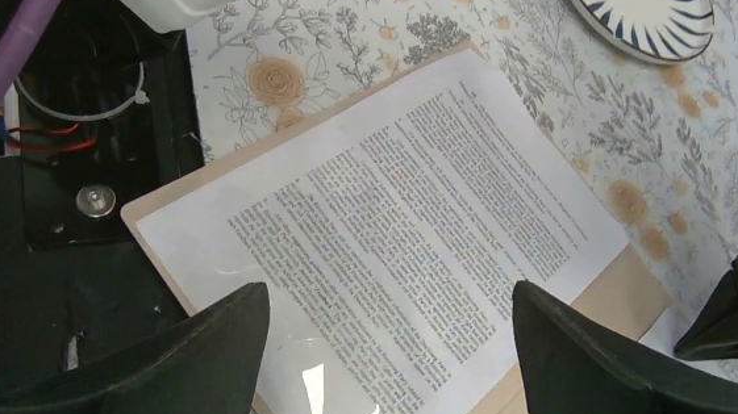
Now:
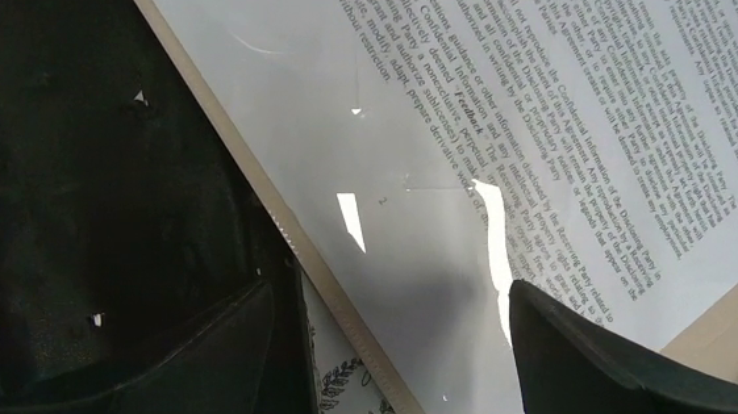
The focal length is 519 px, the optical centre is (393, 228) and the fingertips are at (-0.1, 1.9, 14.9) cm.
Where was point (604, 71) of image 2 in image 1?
[398, 267]
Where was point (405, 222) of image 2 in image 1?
[292, 357]
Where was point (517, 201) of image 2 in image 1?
[355, 341]
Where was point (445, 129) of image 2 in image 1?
[310, 308]
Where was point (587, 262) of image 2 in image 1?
[402, 371]
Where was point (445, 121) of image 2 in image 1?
[310, 304]
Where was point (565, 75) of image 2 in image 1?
[375, 272]
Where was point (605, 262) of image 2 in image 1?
[414, 370]
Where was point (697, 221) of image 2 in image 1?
[472, 341]
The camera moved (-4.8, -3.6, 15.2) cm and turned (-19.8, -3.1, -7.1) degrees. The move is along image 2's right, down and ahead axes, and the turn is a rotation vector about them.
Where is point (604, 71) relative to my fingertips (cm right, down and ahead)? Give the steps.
Match in image 1: (398, 267)
Lens distortion: small
Corrected for the turn = (398, 267) rotated by (19.8, 3.1, 7.1) degrees = (433, 87)
Parallax in x = 433 - 604 = -171 px
Pixels from centre = 433 - 393 = 40 px
Depth = (focal length * move right - pixels from centre * move ahead) / parallax = (519 * (-4.8) - 40 * 15.2) / (-171) = (-2491.2 - 608) / (-171) = -3099.2 / (-171) = 18.1 cm
Right of the camera = (x - centre x) * depth / focal length = (604 - 393) * 18.1 / 519 = 7.4 cm
Down from the camera = (y - centre y) * depth / focal length = (71 - 228) * 18.1 / 519 = -5.5 cm
From the fingertips = (right, down, depth) - fingertips = (7.4, -5.5, 18.1) - (-0.1, 1.9, 14.9) = (7.5, -7.4, 3.2) cm
Between the fingers? no
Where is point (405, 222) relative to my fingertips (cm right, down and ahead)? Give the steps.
Match in image 1: (292, 357)
Lens distortion: small
Corrected for the turn = (292, 357) rotated by (19.8, 3.1, 7.1) degrees = (319, 164)
Parallax in x = 319 - 405 = -86 px
Pixels from centre = 319 - 393 = -74 px
Depth = (focal length * move right - pixels from centre * move ahead) / parallax = (519 * (-4.8) - (-74) * 15.2) / (-86) = (-2491.2 - (-1124.8)) / (-86) = -1366.4 / (-86) = 15.9 cm
Right of the camera = (x - centre x) * depth / focal length = (405 - 393) * 15.9 / 519 = 0.4 cm
Down from the camera = (y - centre y) * depth / focal length = (222 - 228) * 15.9 / 519 = -0.2 cm
From the fingertips = (right, down, depth) - fingertips = (0.4, -0.2, 15.9) - (-0.1, 1.9, 14.9) = (0.5, -2.1, 1.0) cm
Between the fingers? no
